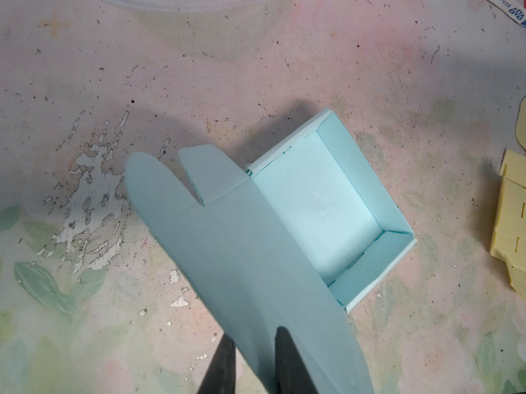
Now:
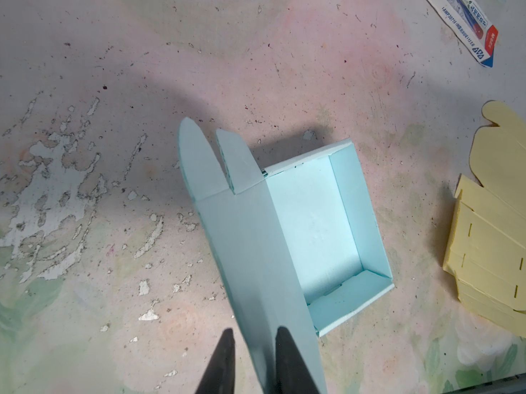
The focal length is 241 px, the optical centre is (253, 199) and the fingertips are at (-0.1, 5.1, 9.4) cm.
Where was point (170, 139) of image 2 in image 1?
[190, 140]
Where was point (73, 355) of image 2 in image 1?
[118, 336]
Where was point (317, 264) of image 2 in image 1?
[331, 241]
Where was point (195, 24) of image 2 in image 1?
[207, 34]
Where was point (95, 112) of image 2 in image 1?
[126, 124]
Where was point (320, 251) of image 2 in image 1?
[331, 226]
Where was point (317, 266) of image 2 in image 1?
[331, 242]
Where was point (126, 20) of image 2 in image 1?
[147, 40]
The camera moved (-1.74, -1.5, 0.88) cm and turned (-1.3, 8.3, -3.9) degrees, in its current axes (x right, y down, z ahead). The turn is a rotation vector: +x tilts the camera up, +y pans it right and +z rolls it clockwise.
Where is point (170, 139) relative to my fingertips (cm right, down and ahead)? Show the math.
Same point in image 1: (190, 140)
Lens distortion: small
With the camera's turn undone = (190, 140) rotated by (1.3, -8.3, 3.9) degrees = (155, 125)
Disparity in x = 155 − 170 = -15 px
Pixels from centre = 155 − 253 = -98 px
Depth = (focal length × move right − pixels from centre × move ahead) ÷ disparity = (241 × (-1.74) − (-98) × 0.88) ÷ (-15) = (-419.34 − (-86.24)) ÷ (-15) = -333.1 ÷ (-15) = 22.2 cm
Right of the camera ≈ -7.7 cm
Down from the camera ≈ -5.2 cm
From the fingertips = (right, down, depth) − fingertips = (-7.7, -5.2, 22.2) − (-0.1, 5.1, 9.4) = (-7.6, -10.3, 12.8) cm
Between the fingers? no
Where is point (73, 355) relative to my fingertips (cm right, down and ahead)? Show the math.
Same point in image 1: (118, 336)
Lens distortion: small
With the camera's turn undone = (118, 336) rotated by (1.3, -8.3, 3.9) degrees = (60, 331)
Disparity in y = 331 − 355 = -24 px
Pixels from centre = 331 − 199 = 132 px
Depth = (focal length × move down − pixels from centre × move ahead) ÷ disparity = (241 × (-1.5) − 132 × 0.88) ÷ (-24) = (-361.5 − 116.16) ÷ (-24) = -477.66 ÷ (-24) = 19.9 cm
Right of the camera ≈ -14.9 cm
Down from the camera ≈ 11.9 cm
From the fingertips = (right, down, depth) − fingertips = (-14.9, 11.9, 19.9) − (-0.1, 5.1, 9.4) = (-14.8, 6.8, 10.5) cm
Between the fingers? no
